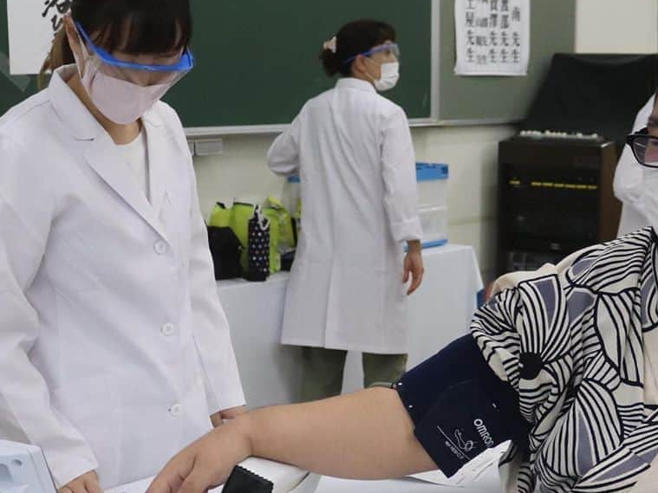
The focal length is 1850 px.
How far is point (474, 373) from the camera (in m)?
2.296
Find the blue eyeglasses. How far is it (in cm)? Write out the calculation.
Location: (133, 65)
Opposite edges: (79, 34), (189, 70)
Size in the image = sqrt((189 - 79)^2 + (70 - 34)^2) = 116 px
Actual size: about 15.1 cm
Distance = focal length * actual size / size in the image = 1850 * 15.1 / 116 = 240.8 cm
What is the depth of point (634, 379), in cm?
217.9
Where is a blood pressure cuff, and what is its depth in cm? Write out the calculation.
Location: (460, 405)
Opposite edges: (425, 361), (493, 445)
Size in the image = sqrt((493 - 425)^2 + (445 - 361)^2) = 108 px
Actual size: about 13.5 cm
Distance = focal length * actual size / size in the image = 1850 * 13.5 / 108 = 231.2 cm
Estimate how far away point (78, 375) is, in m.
2.475
